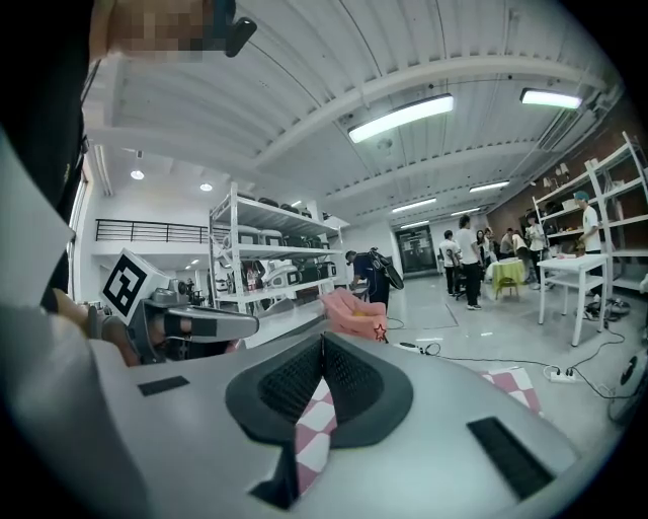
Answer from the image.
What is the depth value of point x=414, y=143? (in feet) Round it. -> 6 ft
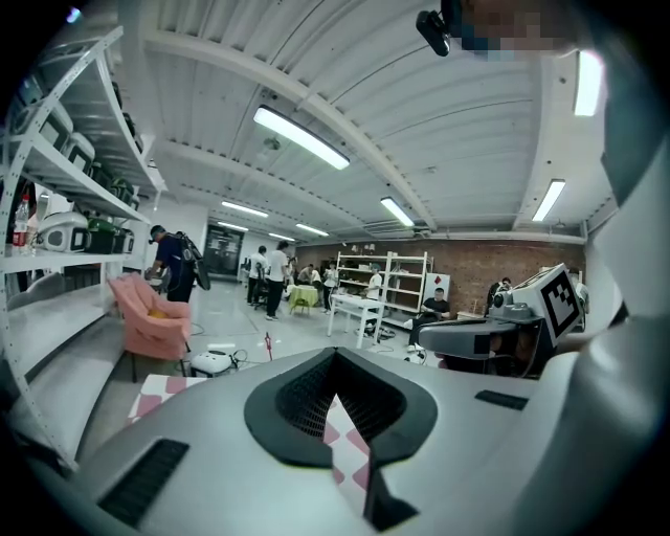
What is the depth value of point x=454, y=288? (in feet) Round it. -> 11 ft
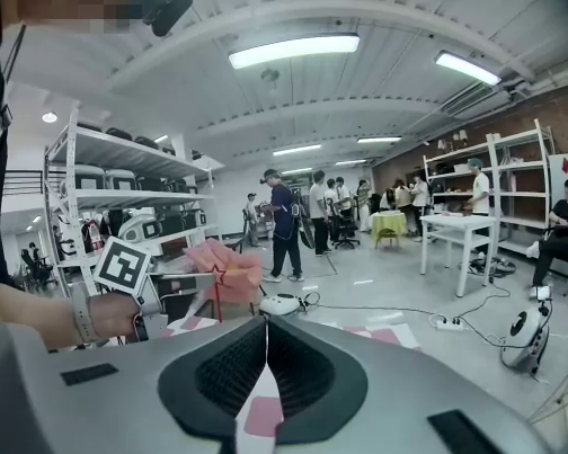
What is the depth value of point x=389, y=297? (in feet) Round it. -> 6 ft
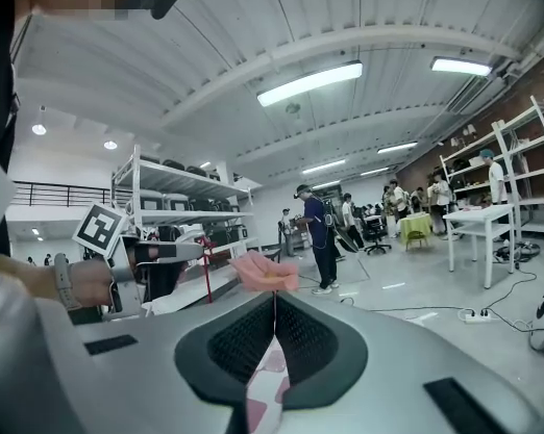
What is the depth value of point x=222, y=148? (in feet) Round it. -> 10 ft
